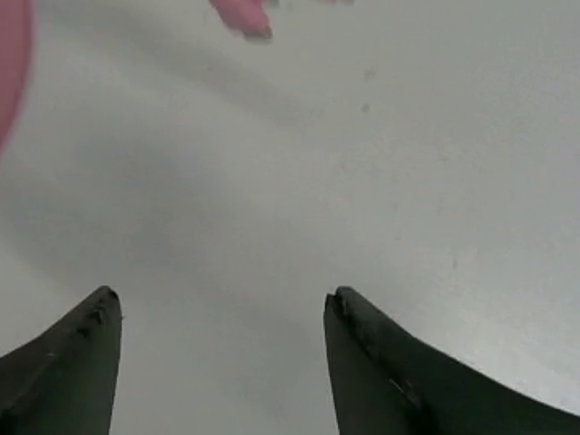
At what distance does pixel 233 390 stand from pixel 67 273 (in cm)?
16.4

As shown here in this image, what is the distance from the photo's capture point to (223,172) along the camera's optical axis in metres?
0.49

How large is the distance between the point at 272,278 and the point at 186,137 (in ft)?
0.43

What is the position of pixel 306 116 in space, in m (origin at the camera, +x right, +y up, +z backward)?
(0.012, 0.078, -0.491)

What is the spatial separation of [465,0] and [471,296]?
0.716 ft

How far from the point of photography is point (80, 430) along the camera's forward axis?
0.10 metres

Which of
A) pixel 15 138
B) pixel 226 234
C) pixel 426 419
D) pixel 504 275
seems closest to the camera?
pixel 426 419

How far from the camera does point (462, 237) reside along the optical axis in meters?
0.46

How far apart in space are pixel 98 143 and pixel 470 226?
11.72 inches

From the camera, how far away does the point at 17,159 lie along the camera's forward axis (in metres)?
0.53

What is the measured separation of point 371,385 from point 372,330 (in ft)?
0.05

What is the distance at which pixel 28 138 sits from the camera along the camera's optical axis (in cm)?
52.9

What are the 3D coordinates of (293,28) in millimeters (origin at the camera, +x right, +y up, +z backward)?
(2, 150, -503)

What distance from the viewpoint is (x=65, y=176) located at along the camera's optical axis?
1.698 ft

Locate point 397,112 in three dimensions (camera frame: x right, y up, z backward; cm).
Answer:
(7.8, 7.8, -48.0)

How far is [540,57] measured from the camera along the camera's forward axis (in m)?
0.47

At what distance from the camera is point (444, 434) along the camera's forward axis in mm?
68

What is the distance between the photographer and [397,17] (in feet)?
1.61

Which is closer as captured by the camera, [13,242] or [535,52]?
[535,52]

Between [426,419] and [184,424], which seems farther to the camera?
[184,424]

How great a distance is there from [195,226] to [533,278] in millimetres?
244

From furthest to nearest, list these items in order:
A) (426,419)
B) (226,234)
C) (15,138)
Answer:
1. (15,138)
2. (226,234)
3. (426,419)
